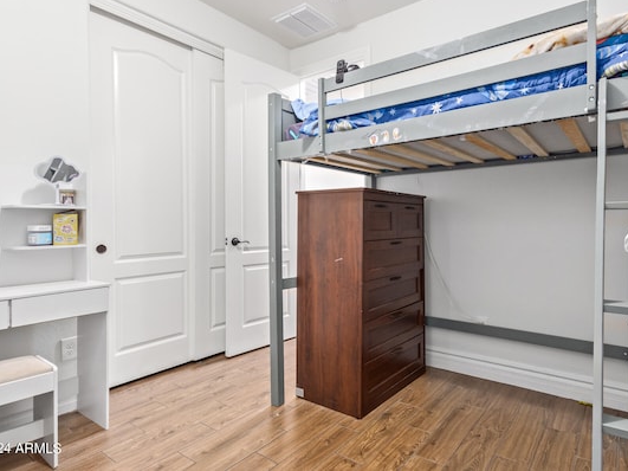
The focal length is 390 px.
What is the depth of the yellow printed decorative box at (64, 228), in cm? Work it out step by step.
Opposite edges: (65, 211), (65, 245)
Physical size ~ 18.7 cm
Apparent size = 245 - 211 = 34 px
Distance = focal length * physical size / apparent size = 390 * 18.7 / 34 = 214.5 cm
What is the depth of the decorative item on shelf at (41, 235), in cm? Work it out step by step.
Opposite edges: (26, 235), (52, 235)
Physical size ~ 13.8 cm
Apparent size = 52 - 26 = 26 px
Distance = focal length * physical size / apparent size = 390 * 13.8 / 26 = 207.0 cm
